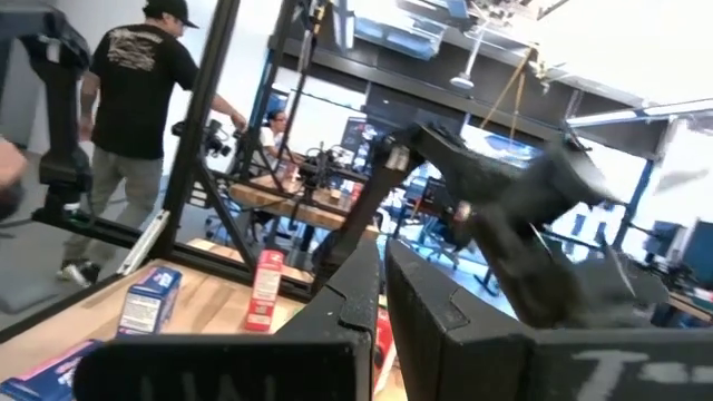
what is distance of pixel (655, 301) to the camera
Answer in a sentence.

It's roughly 0.30 m from the lens.

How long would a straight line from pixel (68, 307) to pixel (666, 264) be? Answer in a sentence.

It's about 4.31 m.

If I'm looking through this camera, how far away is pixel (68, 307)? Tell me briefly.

Depth: 0.53 m.

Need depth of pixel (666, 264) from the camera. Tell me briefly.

3.29 m or so.

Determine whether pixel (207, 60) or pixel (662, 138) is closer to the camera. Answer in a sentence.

Pixel (207, 60) is closer to the camera.

